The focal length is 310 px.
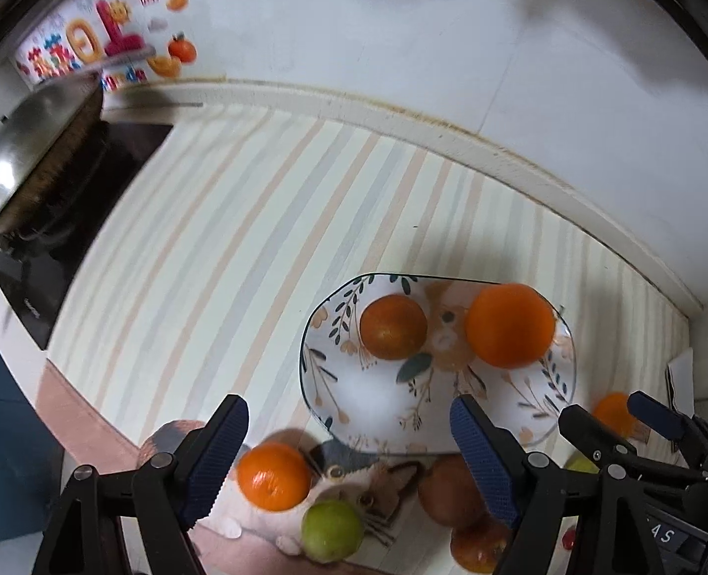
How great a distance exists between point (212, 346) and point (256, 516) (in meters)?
0.177

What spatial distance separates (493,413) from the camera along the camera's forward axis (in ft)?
0.834

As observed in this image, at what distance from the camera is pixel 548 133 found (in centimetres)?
26.9

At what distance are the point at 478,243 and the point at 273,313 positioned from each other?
0.236m

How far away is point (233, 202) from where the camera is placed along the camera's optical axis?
13.08 inches

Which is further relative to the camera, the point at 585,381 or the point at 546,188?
the point at 546,188

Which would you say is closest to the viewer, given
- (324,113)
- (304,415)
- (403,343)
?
(403,343)

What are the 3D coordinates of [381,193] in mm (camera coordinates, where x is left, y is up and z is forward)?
(-32, 110, 341)

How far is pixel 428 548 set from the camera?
21.1cm

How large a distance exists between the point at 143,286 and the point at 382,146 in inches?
13.44

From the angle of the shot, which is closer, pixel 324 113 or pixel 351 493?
pixel 351 493

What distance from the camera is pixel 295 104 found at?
1.219 ft

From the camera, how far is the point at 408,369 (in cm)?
26.8

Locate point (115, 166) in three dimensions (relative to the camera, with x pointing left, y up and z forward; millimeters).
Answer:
(388, 212, 357)

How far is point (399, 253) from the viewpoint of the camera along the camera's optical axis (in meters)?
0.316

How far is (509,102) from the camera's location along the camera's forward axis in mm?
260

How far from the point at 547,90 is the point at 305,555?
1.745 ft

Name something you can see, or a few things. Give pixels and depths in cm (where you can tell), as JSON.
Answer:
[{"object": "steel wok", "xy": [24, 147]}, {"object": "large bright orange", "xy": [510, 325], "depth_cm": 21.3}, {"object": "green fruit", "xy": [332, 531], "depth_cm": 17.6}, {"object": "floral plate", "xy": [370, 404], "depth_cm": 25.6}]
